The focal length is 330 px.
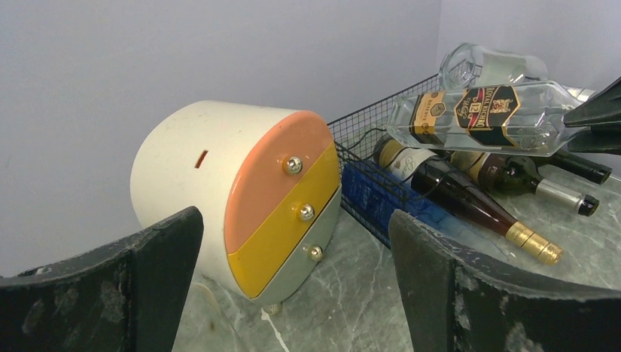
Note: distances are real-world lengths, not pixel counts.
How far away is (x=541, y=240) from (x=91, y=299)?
1.667 ft

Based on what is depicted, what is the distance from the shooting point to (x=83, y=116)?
48.0 cm

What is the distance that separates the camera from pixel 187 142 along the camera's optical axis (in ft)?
1.20

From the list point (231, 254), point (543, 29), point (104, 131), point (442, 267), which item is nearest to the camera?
point (442, 267)

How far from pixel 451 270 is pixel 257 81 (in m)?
0.57

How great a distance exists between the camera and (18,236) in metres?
0.51

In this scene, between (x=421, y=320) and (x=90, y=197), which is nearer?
(x=421, y=320)

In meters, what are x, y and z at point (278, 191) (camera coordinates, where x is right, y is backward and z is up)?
(-0.036, -0.361, -0.017)

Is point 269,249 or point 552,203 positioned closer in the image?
point 269,249

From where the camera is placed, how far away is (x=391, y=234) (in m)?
0.14

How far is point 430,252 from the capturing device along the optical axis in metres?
0.10

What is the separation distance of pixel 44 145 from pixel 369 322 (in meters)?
0.53

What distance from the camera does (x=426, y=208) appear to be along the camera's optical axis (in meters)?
0.49

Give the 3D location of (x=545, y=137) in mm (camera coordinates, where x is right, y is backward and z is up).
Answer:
(237, -327, 39)

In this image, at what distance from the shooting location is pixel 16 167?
18.33 inches

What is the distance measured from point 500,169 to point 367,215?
22.0 cm

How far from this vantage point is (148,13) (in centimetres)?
46.4
